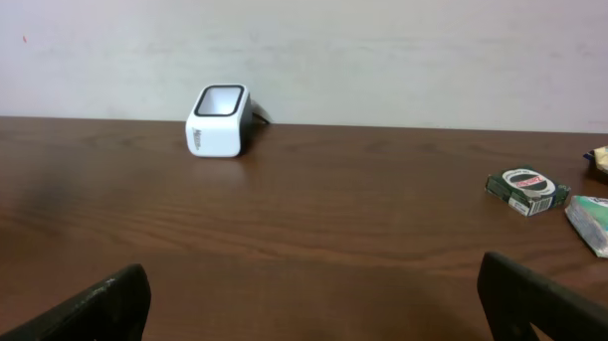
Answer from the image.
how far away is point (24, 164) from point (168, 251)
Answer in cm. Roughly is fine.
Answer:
39
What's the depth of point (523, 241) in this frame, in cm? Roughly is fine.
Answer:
34
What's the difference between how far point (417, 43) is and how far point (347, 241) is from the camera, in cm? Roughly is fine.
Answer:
16
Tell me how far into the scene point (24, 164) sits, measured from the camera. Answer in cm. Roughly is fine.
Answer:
54
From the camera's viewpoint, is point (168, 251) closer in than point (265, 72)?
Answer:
Yes.
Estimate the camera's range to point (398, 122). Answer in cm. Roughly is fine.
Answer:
59
